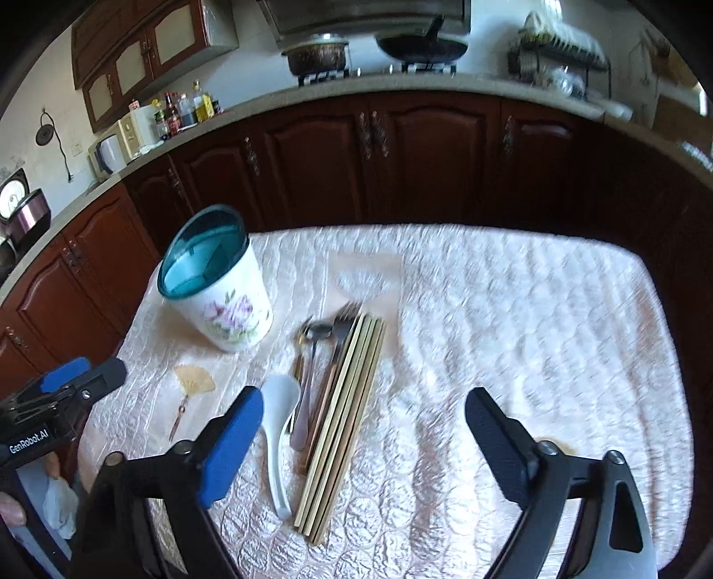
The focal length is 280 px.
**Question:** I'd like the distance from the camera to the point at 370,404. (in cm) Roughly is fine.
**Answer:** Around 25 cm

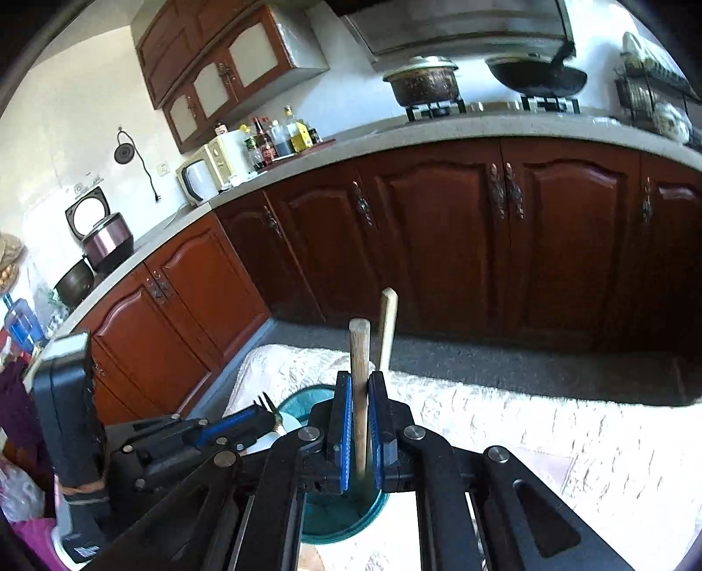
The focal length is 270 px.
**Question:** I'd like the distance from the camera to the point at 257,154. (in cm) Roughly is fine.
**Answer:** Around 111 cm

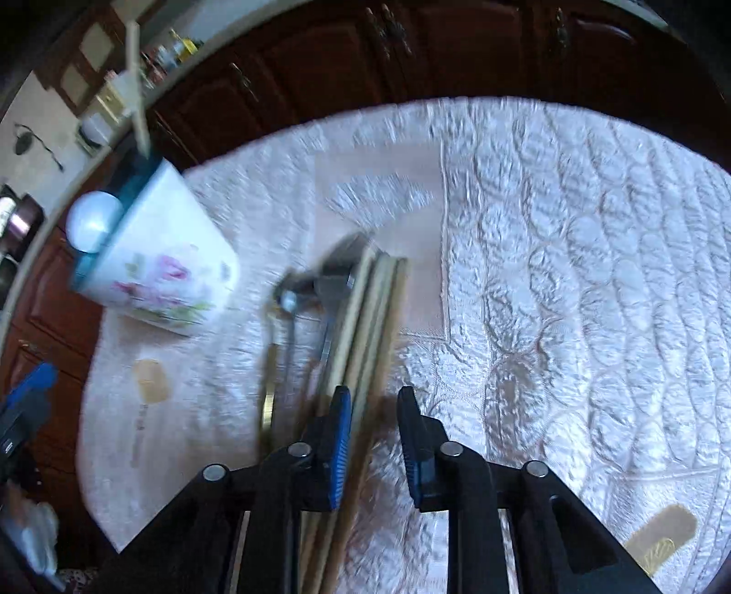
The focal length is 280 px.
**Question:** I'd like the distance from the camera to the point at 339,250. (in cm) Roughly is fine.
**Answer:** Around 18 cm

